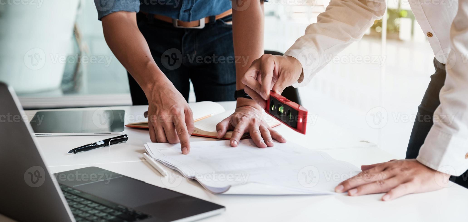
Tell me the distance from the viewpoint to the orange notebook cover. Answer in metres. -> approximately 1.268 m
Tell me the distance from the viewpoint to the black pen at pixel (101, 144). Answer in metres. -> approximately 1.096 m
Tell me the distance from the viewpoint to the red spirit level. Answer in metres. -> approximately 0.957 m
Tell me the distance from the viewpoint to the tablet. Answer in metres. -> approximately 1.270 m
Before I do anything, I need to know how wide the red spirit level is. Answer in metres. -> approximately 0.042 m
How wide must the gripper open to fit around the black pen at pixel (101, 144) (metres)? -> approximately 0.013 m
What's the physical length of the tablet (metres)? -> approximately 0.223 m
